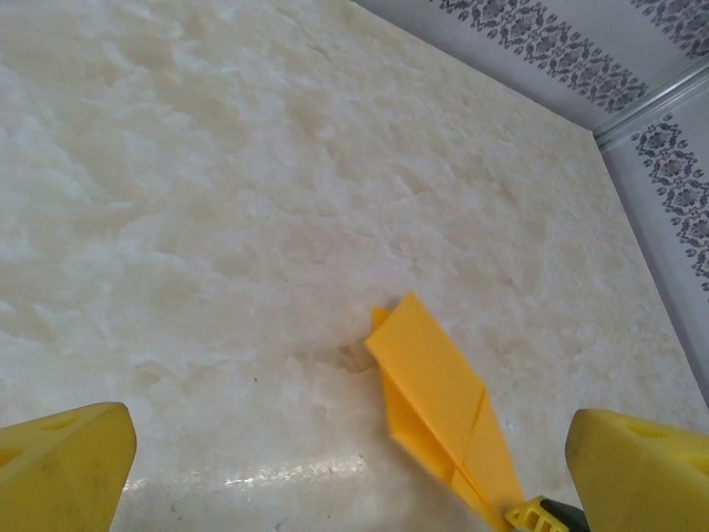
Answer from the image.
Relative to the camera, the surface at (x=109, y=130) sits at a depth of 283 millimeters.
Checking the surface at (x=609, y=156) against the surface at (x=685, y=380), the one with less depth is the surface at (x=685, y=380).
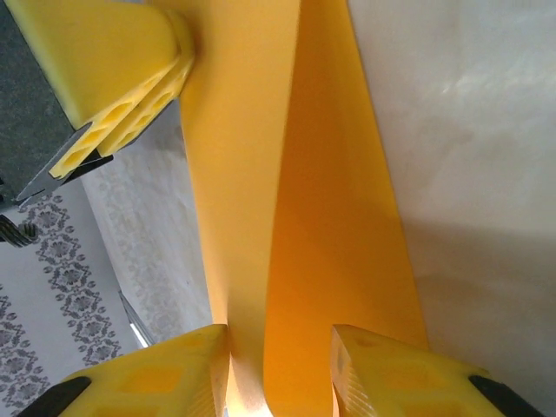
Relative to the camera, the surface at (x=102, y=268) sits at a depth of 667 millimeters.
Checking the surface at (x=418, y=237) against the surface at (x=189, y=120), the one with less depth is the surface at (x=418, y=237).
